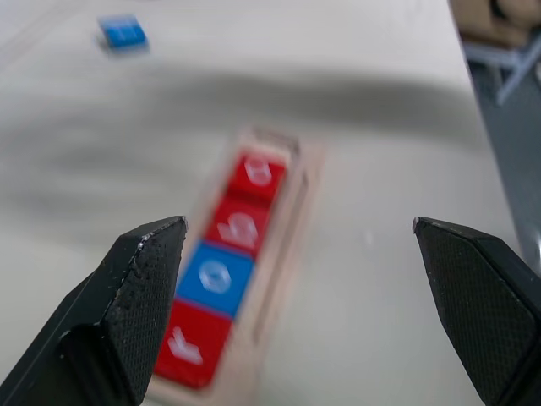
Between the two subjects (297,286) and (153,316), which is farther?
(297,286)

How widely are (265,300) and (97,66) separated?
215 mm

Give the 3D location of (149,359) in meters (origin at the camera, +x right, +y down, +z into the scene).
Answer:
(-0.027, 0.034, 0.073)

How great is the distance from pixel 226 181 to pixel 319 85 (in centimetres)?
12.4

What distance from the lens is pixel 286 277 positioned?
0.552 ft

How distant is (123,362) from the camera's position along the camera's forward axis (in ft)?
0.204

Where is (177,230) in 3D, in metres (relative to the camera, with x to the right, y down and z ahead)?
(-0.026, 0.007, 0.094)

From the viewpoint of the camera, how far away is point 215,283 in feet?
0.512

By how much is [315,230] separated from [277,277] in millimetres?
37

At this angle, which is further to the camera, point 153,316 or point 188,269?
point 188,269

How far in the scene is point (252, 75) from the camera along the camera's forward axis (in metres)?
0.258

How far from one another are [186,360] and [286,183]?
0.109 m

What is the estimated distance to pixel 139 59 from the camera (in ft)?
0.847

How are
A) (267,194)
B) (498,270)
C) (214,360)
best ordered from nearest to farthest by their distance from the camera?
1. (498,270)
2. (214,360)
3. (267,194)

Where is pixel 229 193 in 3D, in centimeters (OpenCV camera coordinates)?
(-2.3, -0.6, 18.9)

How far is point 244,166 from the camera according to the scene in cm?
20.1

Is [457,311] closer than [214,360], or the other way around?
[457,311]

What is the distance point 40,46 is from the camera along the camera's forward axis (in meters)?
0.249

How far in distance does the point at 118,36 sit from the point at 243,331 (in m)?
0.242

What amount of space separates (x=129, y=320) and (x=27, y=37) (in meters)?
0.287

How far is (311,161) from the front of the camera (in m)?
0.214

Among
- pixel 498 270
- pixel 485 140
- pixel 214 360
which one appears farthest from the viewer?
pixel 485 140

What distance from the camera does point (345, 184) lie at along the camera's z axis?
20.8 cm
